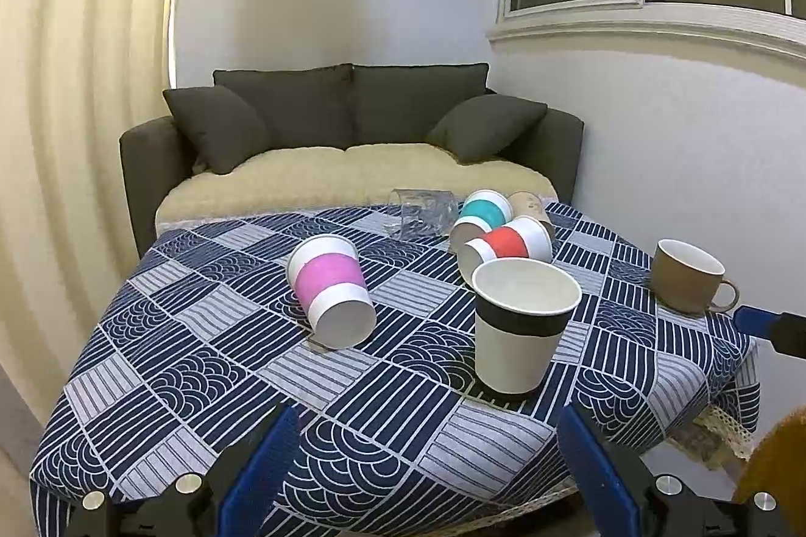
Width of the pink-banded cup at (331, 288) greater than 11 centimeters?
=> no
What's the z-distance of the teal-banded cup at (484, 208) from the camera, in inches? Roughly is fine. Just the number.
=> 19
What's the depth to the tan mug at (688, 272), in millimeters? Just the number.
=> 368
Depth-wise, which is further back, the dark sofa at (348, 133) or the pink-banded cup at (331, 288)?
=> dark sofa
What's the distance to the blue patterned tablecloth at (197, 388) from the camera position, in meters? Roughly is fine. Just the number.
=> 0.26
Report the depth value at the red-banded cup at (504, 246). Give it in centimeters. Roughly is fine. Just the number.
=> 39
